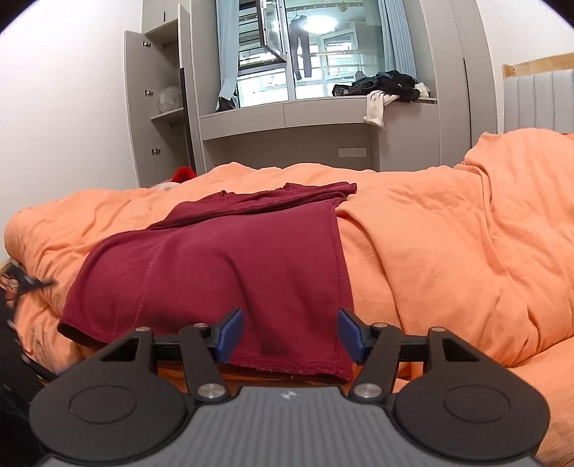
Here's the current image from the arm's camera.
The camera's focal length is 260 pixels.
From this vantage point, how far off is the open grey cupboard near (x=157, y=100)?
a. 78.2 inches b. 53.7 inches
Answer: a
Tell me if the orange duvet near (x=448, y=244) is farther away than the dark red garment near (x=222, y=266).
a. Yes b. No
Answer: a
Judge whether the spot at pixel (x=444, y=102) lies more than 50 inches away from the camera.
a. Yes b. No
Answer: a
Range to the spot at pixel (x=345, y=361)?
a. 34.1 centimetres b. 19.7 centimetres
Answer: b
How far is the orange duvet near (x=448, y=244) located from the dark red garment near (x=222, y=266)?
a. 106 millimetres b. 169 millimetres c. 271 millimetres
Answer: c
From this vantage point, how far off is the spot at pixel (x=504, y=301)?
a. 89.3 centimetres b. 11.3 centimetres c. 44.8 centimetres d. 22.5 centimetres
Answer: d
